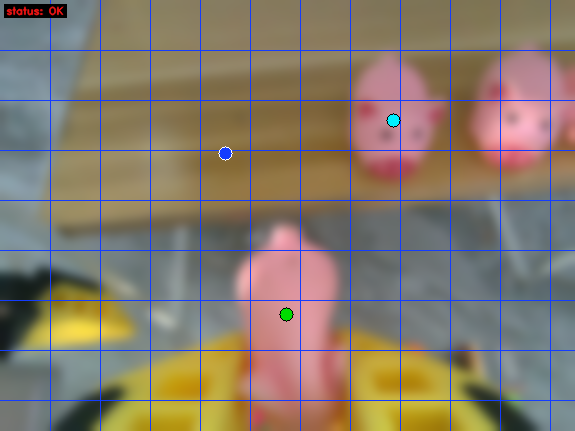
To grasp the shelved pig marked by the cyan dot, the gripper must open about 3.3 cm.
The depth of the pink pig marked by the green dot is 7.5 cm.
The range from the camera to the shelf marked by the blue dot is 15.1 cm.
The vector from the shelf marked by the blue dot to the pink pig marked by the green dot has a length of 9.4 cm.
